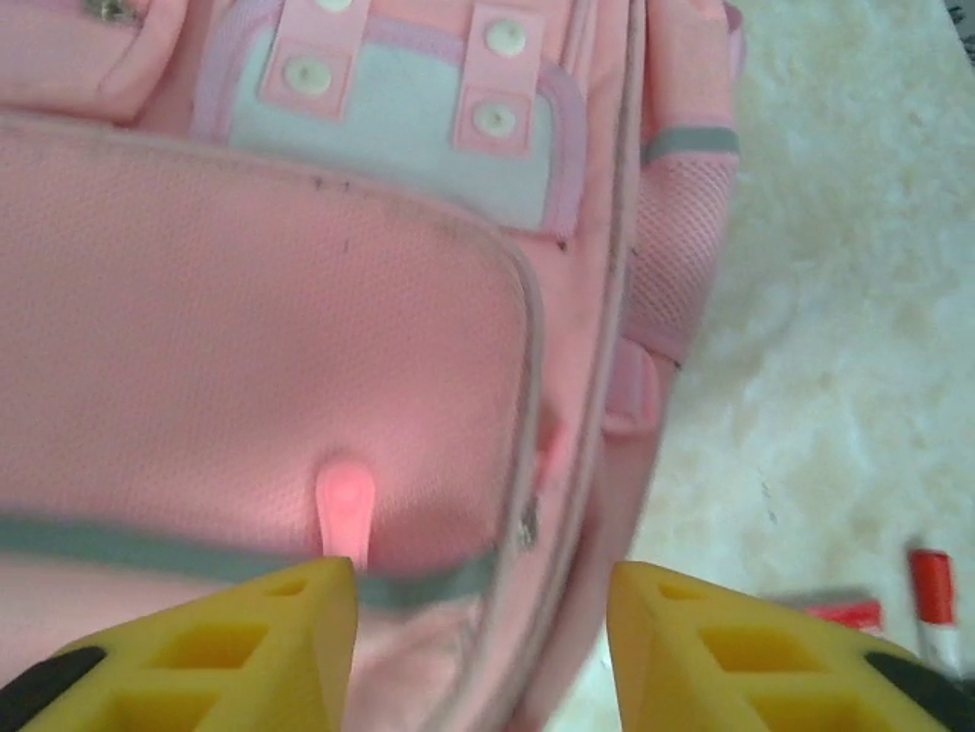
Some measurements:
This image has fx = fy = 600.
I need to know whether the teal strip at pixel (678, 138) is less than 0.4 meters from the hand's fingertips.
Yes.
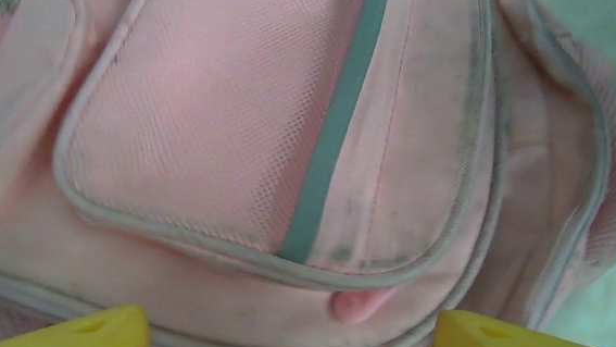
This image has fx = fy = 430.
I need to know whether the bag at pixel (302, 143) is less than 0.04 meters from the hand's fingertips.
No.
